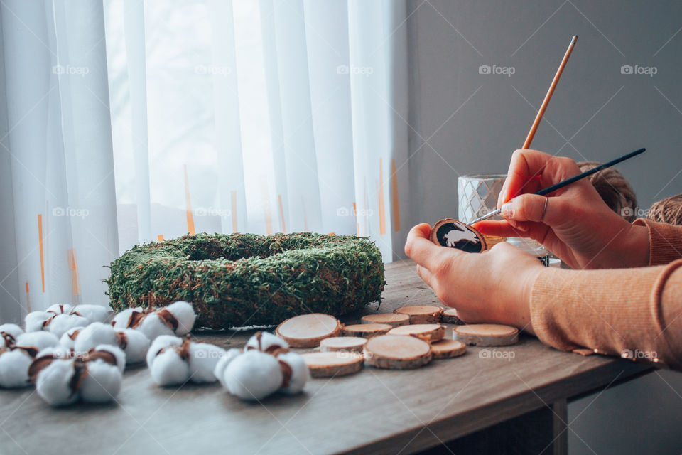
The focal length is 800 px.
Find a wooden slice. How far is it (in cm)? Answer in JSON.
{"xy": [397, 352], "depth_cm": 61.4}
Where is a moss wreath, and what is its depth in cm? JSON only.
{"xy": [249, 277], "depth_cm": 68.7}
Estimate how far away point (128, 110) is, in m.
0.997
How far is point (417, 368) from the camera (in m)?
0.608
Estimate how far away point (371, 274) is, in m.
0.759
